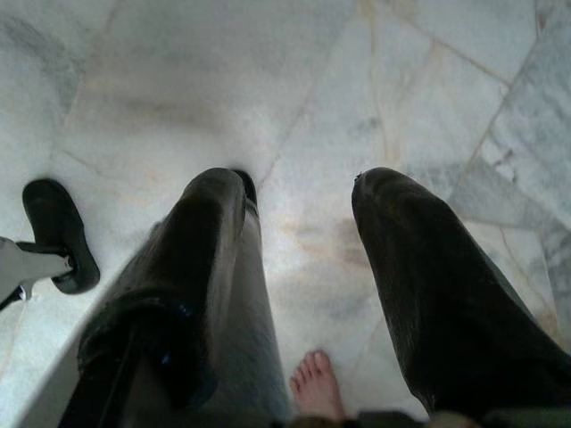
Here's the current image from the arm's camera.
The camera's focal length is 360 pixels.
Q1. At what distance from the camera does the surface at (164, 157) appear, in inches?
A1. 22.8

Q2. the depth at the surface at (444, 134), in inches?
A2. 25.2

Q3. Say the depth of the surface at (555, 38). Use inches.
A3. 24.6

